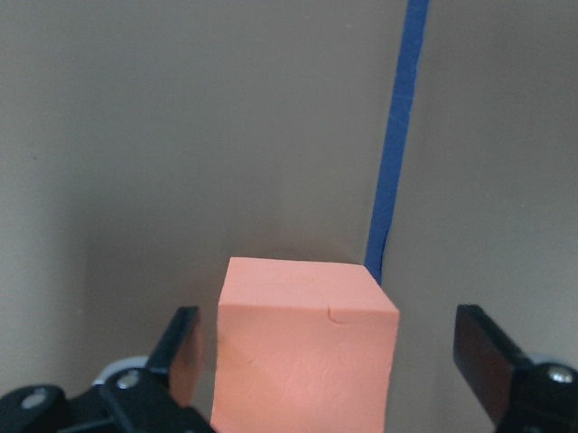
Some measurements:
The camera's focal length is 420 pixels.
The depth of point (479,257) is 20.7 centimetres.
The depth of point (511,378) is 10.7 centimetres.
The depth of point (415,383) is 21.5 centimetres.
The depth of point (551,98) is 19.8 centimetres.
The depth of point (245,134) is 18.9 centimetres.
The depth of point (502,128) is 19.8 centimetres.
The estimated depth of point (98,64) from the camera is 18.0 centimetres.
